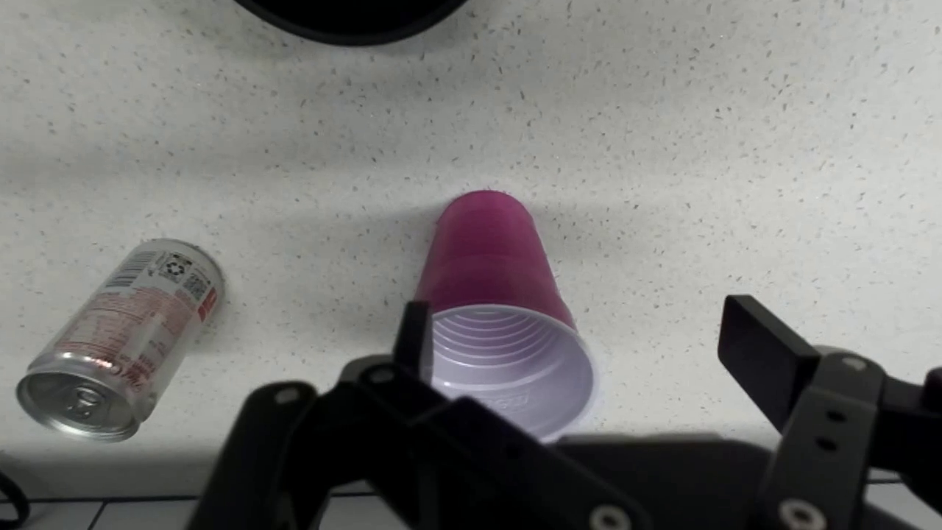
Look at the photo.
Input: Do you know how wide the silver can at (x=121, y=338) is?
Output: approx. 56 millimeters
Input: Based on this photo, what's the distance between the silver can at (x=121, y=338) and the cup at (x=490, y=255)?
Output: approx. 185 millimeters
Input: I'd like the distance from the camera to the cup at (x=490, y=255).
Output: approx. 237 millimeters
